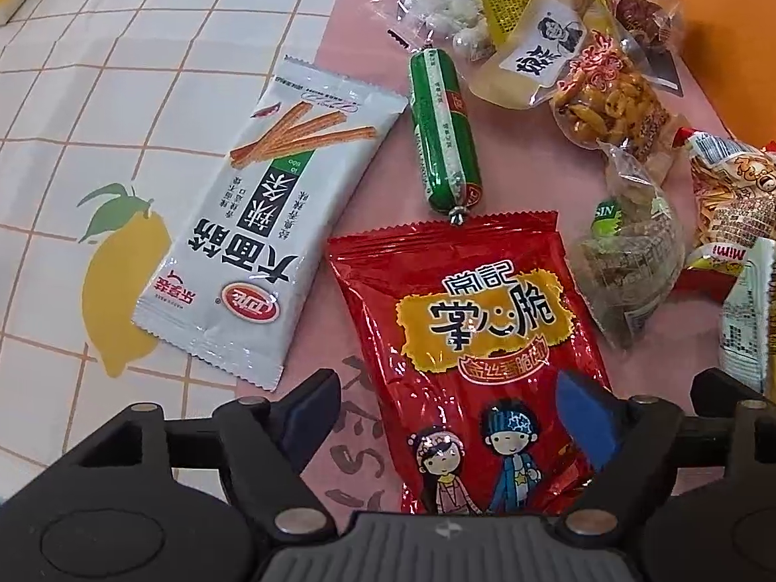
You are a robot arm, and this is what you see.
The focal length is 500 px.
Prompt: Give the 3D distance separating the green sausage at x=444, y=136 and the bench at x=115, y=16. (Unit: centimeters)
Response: 21.8 cm.

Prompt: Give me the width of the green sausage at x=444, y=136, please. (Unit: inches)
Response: 0.9 in.

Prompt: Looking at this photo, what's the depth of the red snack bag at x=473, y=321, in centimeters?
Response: 16.5 cm.

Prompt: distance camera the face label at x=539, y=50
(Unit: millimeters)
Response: 226 mm.

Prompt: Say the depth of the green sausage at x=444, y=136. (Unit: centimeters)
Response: 19.6 cm.

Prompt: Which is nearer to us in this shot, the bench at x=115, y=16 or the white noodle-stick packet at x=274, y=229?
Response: The white noodle-stick packet.

